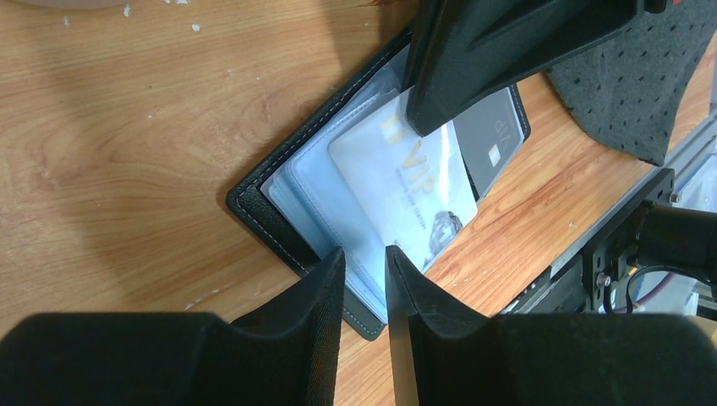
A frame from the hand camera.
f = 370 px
Query: What distance is the spot at pixel (456, 85) from the camera at (m)?
Result: ~0.129m
Query: depth of the spot at pixel (67, 286)
Report lengths in m.
Result: ~0.105m
Query: I need the actual distance from the spot at pixel (456, 85) to the spot at pixel (67, 286), not the on-screen one. Report lengths in m.
Result: ~0.138m
Query: Any idea how far the spot at pixel (515, 95) is from the spot at pixel (503, 288) (m)?
Result: ~0.126m
Query: Which of the two, the spot at pixel (503, 288) or the spot at pixel (97, 209), is further from the camera?
Result: the spot at pixel (503, 288)
Query: Camera distance of the spot at pixel (365, 80) (m)?
Result: ~0.147m
Query: Estimate the distance between the camera and the spot at pixel (515, 95). Report lengths in m.
Result: ~0.204m
